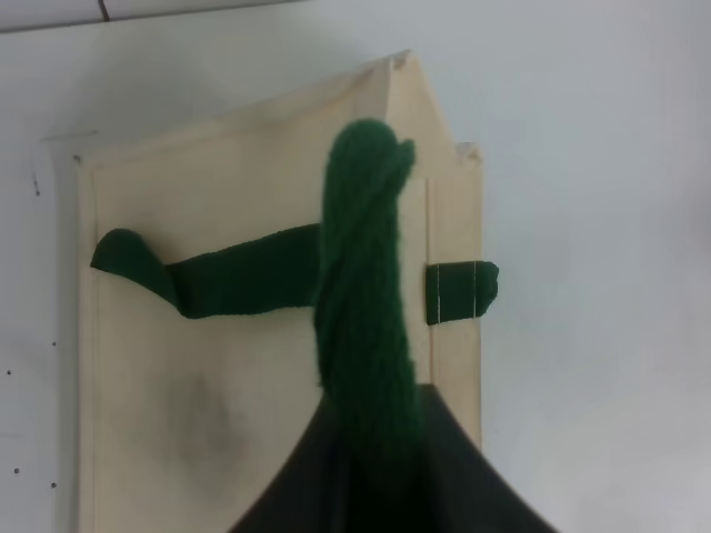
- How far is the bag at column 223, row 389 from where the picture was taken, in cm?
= 42.7
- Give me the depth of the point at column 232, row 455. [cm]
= 42.0
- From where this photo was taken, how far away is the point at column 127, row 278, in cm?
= 42.9
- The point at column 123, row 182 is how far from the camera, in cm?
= 45.1
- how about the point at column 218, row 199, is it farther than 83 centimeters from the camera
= Nope
